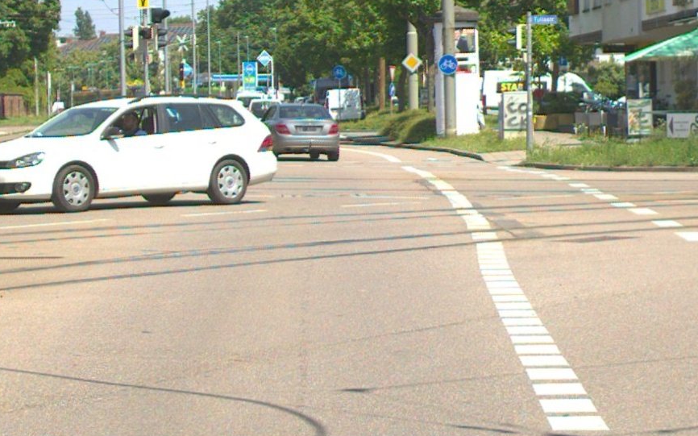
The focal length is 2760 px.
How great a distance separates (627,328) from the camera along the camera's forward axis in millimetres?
17822

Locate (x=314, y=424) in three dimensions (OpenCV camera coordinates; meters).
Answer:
(-0.16, 0.96, 12.91)

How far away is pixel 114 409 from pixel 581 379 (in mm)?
2581

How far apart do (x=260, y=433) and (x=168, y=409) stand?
1083 mm

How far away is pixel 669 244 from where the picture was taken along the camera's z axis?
1050 inches

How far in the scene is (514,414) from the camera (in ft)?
43.3

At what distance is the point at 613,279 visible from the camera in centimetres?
2233

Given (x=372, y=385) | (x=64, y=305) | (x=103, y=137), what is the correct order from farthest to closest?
(x=103, y=137) > (x=64, y=305) > (x=372, y=385)

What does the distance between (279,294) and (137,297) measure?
3.51 ft

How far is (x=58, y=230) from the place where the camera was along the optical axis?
103ft

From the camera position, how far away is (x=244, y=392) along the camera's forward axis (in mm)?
14262

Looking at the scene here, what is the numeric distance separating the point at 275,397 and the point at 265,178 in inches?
933

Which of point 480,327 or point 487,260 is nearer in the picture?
point 480,327

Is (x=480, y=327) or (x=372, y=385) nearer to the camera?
(x=372, y=385)

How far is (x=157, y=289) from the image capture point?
21682 mm

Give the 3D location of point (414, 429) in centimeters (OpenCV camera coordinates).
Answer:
(30, 96, 1263)

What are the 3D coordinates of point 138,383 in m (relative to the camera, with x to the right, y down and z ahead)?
(-1.13, 0.88, 14.83)

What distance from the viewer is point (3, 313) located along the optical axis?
19419mm

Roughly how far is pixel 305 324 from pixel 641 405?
526 centimetres

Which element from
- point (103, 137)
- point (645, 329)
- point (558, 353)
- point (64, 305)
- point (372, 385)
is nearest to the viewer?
point (372, 385)

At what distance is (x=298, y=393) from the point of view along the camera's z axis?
14227 mm

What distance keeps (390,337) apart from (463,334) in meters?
0.46

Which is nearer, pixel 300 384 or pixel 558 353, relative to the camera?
pixel 300 384
